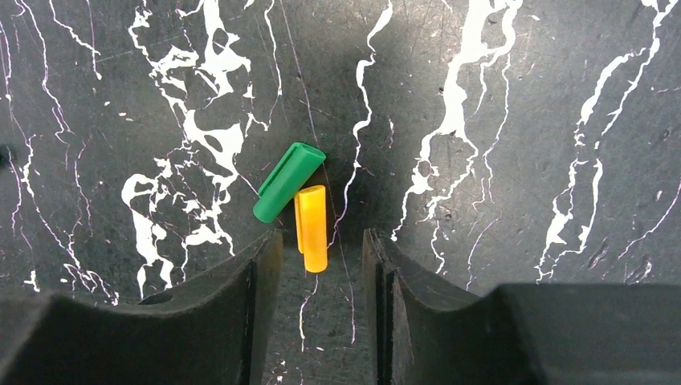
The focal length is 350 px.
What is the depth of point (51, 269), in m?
0.193
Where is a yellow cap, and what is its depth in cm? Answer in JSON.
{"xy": [311, 196], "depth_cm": 15.2}
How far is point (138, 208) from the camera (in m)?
0.172
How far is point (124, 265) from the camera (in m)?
0.187
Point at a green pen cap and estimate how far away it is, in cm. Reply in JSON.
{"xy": [303, 158], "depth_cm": 14.4}
